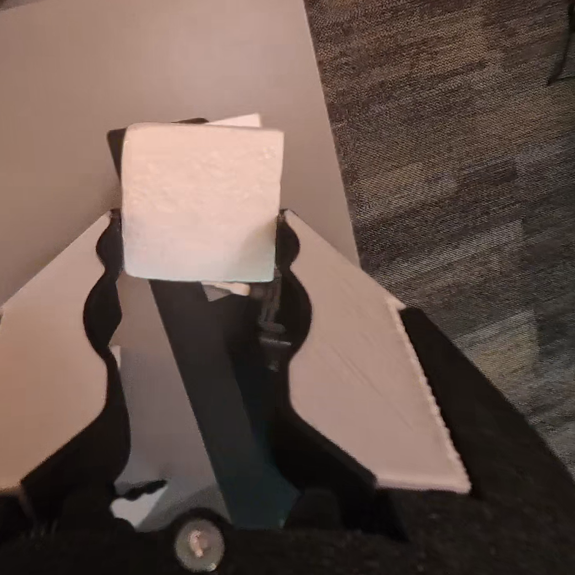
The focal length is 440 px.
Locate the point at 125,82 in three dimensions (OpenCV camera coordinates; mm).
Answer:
(-131, -165, 327)

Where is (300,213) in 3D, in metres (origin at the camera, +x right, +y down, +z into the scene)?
(0.006, -0.070, 0.411)

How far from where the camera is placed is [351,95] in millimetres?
1223

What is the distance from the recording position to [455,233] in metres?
1.45

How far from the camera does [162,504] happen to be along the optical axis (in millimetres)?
436

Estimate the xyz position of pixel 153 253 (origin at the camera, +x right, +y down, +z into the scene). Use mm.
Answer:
(-43, -11, 134)

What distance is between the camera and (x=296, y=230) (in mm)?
124

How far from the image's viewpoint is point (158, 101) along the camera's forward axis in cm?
34.0

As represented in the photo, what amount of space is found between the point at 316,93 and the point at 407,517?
1.249 ft

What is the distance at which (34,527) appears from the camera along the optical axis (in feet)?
0.20

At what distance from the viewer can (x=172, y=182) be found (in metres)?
0.13

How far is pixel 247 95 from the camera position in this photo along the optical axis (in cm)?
36.6

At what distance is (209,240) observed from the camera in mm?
136
